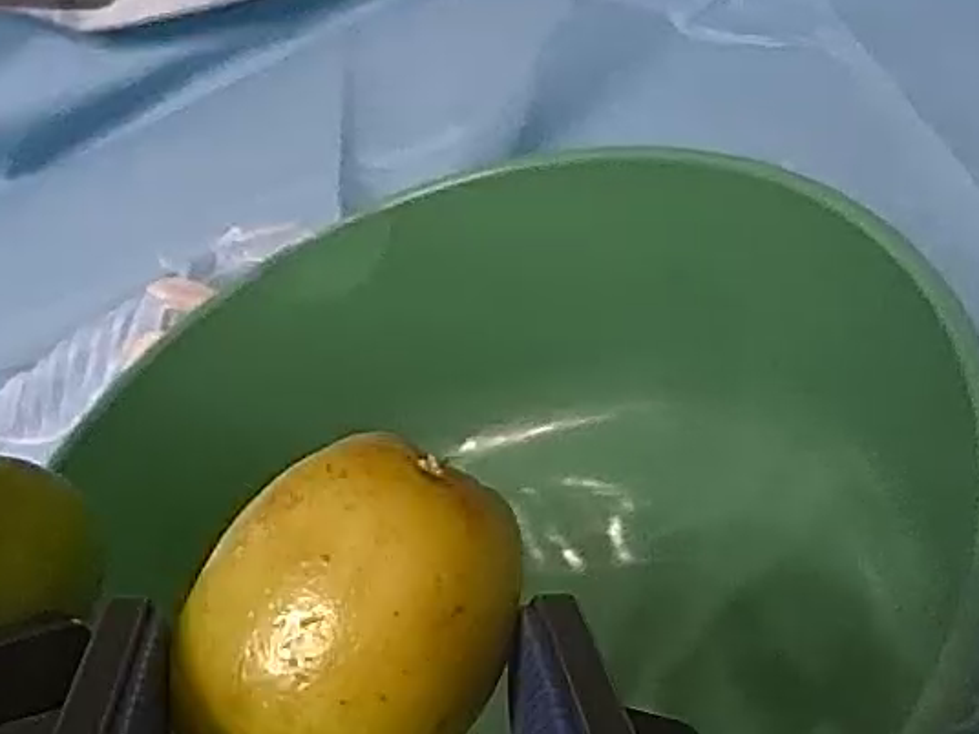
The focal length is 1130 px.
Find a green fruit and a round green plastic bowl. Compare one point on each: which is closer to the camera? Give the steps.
Green fruit: at (344, 629), depth ≈ 10.6 cm
Round green plastic bowl: at (729, 406), depth ≈ 25.9 cm
Depths: 10.6 < 25.9
Answer: green fruit
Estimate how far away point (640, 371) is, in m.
0.275
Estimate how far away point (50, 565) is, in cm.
17.2
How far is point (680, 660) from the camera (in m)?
0.234
